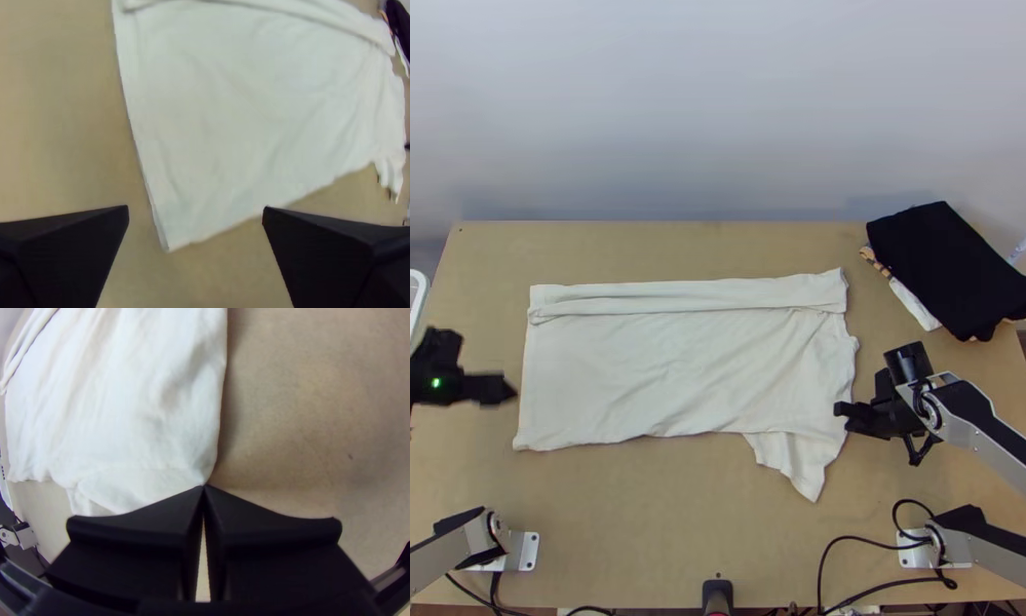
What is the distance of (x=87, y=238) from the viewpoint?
0.221 feet

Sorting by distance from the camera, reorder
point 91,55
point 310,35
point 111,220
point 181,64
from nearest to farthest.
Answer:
point 111,220 < point 91,55 < point 181,64 < point 310,35

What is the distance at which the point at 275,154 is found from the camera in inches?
10.68

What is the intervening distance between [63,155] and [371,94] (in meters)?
0.53

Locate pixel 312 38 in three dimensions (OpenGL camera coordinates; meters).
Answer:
(0.175, 0.185, -0.306)

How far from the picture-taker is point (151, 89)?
0.22 metres

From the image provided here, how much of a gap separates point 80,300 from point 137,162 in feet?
0.54

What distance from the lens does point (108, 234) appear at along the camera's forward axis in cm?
8.3

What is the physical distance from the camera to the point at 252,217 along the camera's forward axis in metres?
0.26

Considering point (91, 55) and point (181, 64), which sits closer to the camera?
point (91, 55)

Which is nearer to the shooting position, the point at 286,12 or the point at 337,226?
the point at 337,226

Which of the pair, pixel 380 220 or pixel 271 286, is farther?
pixel 380 220

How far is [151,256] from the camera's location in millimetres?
217

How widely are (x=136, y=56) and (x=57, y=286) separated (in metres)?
0.22

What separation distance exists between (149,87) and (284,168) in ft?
0.61

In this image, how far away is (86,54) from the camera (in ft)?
0.65

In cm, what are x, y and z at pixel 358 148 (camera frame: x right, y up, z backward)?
(27.2, 0.9, -33.9)

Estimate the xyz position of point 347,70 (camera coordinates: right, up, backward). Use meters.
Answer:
(0.261, 0.150, -0.338)

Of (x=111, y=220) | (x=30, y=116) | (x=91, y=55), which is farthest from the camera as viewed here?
(x=91, y=55)

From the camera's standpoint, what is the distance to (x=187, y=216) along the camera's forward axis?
232mm

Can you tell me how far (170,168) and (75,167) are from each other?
0.314ft

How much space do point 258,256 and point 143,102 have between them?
22.4 cm

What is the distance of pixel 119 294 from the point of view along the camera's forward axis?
202 mm
